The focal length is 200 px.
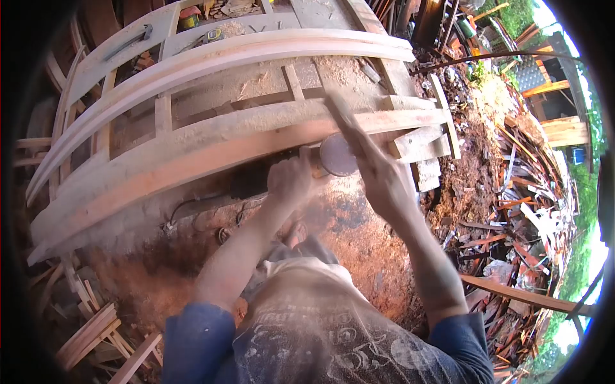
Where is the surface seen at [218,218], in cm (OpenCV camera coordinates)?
(-61.0, 13.1, 115.9)

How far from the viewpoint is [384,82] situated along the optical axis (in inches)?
23.19

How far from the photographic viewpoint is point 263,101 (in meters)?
0.785

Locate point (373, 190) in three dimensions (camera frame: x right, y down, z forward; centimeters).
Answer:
(9.2, -1.1, 29.3)

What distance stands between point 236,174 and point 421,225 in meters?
0.356

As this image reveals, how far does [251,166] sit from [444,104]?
70.2 cm

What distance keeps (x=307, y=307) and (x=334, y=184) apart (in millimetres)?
1160

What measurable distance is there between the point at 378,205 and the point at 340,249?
1.172 m

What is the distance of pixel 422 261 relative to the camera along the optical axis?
0.907 ft

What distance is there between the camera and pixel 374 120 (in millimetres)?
416

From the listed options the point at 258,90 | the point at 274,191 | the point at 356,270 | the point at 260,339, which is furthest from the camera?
the point at 356,270

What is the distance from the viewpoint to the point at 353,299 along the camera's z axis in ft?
0.998

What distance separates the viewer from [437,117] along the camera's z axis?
0.499 meters

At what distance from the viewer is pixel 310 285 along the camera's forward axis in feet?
1.084

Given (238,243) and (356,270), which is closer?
(238,243)

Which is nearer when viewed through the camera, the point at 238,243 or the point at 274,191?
the point at 238,243

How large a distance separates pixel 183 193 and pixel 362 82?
2.072 feet

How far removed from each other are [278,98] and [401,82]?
53.0 cm

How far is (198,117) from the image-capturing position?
0.751m

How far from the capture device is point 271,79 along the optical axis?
4.115 ft

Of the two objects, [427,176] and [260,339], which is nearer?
[260,339]

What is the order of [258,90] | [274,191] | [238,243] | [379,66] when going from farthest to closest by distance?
[258,90], [379,66], [274,191], [238,243]

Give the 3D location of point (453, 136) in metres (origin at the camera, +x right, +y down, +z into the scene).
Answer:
(0.521, -0.228, 0.566)
